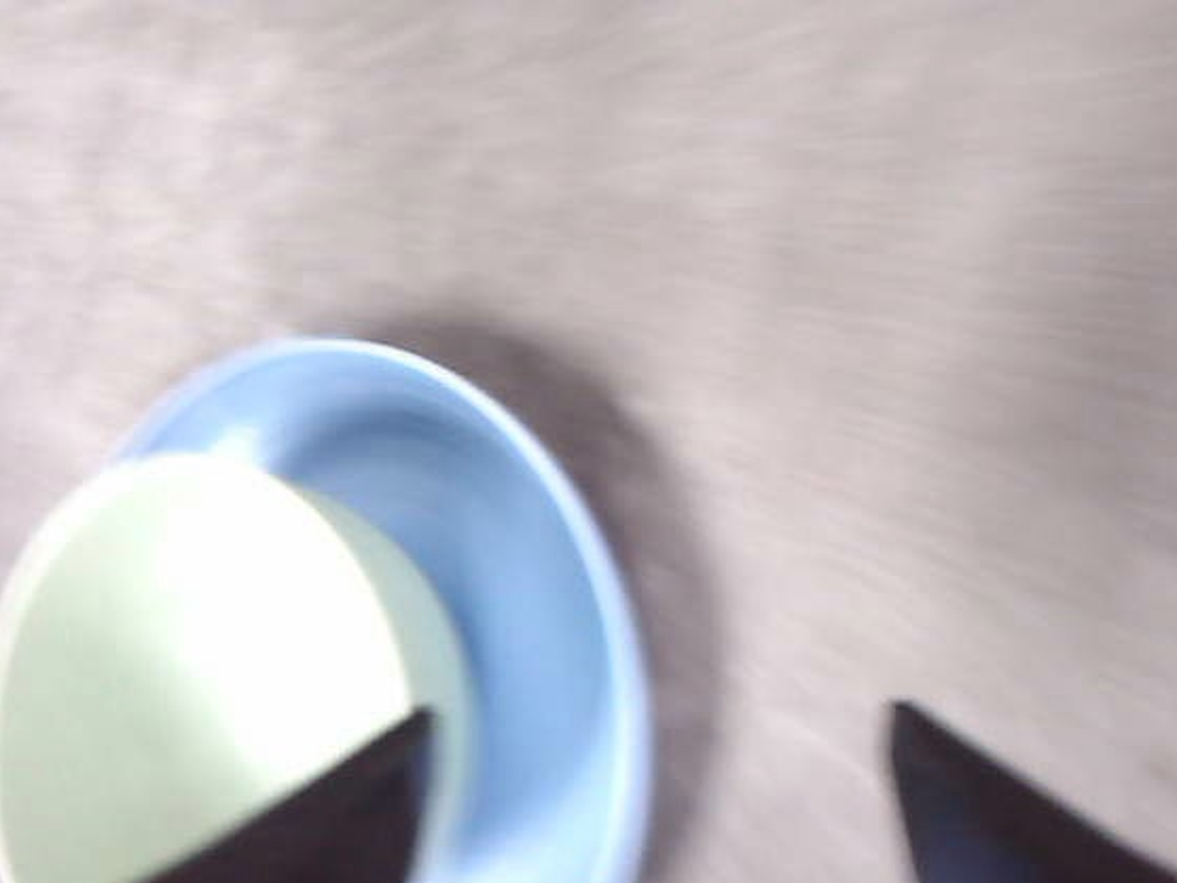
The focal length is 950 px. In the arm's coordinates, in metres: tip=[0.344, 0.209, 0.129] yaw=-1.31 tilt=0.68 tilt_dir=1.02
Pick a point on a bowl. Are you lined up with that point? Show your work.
Bowl: at (176, 678)
Where the gripper would land if lowered vertically: (875, 685)
Offset right in the image ≈ -0.184 m
Offset up in the image ≈ -0.006 m
Image right, in the arm's axes = (cos(yaw), sin(yaw)) = (cos(-1.31), sin(-1.31)) = (0.258, -0.966)
Image up, in the arm's axes = (-sin(yaw), cos(yaw)) = (0.966, 0.258)
Move = offset right × image right + offset up × image up = -0.184 × (0.258, -0.966) + (-0.006) × (0.966, 0.258) = (-0.053, 0.176) m
New position = tip + move = (0.344, 0.209) + (-0.053, 0.176) = (0.291, 0.385) m
Distance to move = √((-0.053)² + 0.176²) = 0.184 m
Lined up (within 0.02 m)? 0.184 ≥ 0.02, so no
